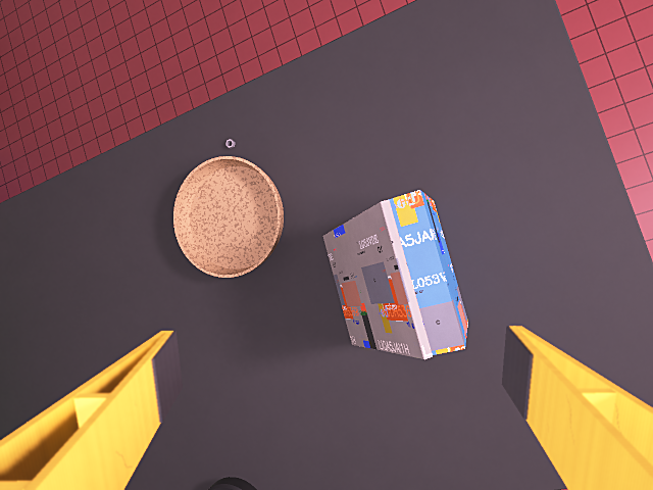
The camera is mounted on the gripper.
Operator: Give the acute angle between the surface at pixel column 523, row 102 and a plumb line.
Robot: Roughly 90°.
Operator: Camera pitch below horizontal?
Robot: Roughly 72°.
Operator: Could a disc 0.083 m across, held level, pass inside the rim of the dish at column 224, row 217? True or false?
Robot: True.
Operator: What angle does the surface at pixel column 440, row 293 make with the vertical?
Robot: Roughly 90°.
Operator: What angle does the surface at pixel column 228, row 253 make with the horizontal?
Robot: Roughly 0°.
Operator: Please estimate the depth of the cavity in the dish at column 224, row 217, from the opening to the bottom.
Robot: Roughly 0.022 m.
